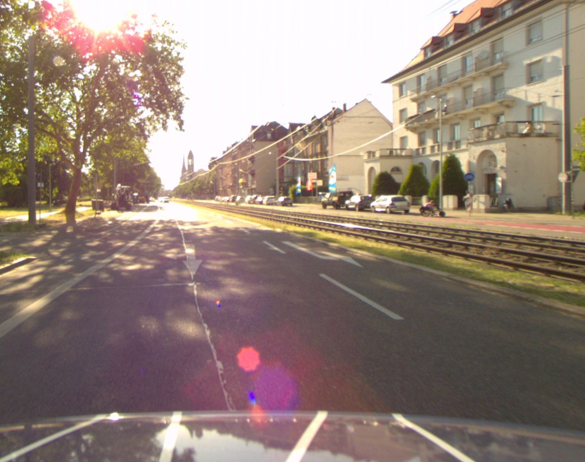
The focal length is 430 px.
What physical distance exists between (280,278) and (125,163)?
6904 cm

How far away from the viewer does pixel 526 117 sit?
134ft

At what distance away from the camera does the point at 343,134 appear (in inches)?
3128

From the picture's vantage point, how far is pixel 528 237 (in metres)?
17.2

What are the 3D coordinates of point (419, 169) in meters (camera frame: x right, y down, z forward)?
(11.62, -6.25, 47.23)

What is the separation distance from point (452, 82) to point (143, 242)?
41.3 meters

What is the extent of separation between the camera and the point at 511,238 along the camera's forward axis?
54.1ft

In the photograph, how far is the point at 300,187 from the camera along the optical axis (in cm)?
7525

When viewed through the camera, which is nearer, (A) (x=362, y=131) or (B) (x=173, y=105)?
(B) (x=173, y=105)

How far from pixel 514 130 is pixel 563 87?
474cm

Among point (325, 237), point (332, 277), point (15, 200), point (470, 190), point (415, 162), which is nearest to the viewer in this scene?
point (332, 277)

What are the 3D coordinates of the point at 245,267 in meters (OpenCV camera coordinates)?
(-1.17, 0.83, 10.00)

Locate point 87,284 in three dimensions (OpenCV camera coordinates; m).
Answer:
(-4.09, 1.11, 7.90)

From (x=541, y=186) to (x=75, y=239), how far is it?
34.7 meters

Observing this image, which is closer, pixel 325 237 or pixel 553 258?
pixel 553 258

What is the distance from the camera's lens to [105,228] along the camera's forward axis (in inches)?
845

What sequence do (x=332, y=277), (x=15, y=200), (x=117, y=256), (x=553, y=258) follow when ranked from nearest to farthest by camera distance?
(x=332, y=277) → (x=117, y=256) → (x=553, y=258) → (x=15, y=200)

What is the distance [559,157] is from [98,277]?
3832 centimetres

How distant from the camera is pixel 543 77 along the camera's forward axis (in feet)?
129

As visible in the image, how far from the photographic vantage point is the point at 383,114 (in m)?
81.6

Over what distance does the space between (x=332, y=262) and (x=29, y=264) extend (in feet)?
25.8

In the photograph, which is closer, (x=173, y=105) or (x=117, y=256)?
(x=117, y=256)

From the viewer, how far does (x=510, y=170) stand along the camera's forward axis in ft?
123
